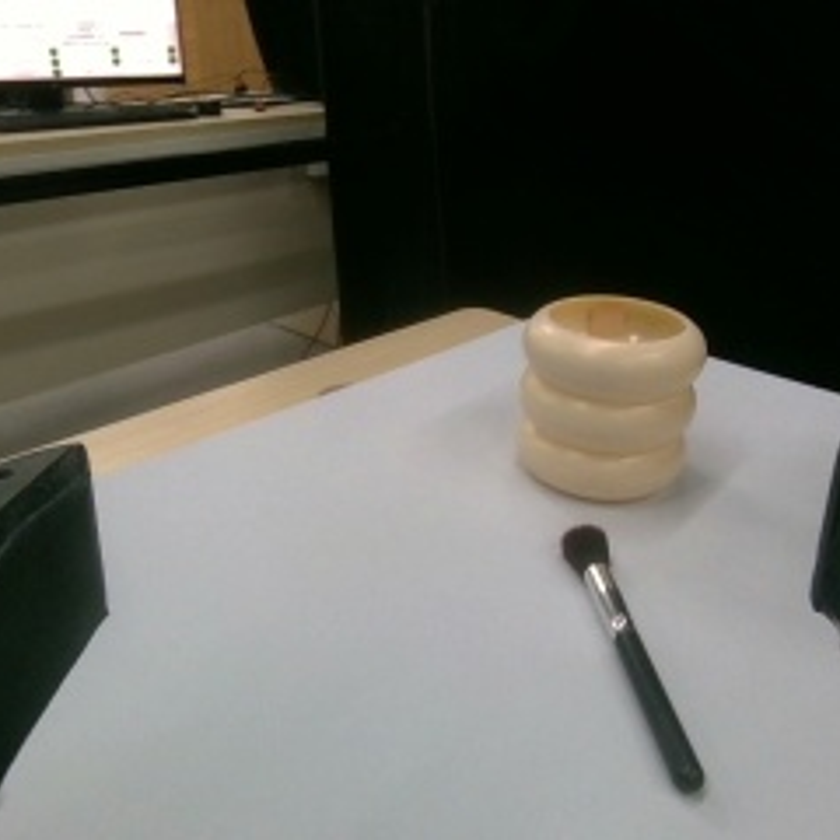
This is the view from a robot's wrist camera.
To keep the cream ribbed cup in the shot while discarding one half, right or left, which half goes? left
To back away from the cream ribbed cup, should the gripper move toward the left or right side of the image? left
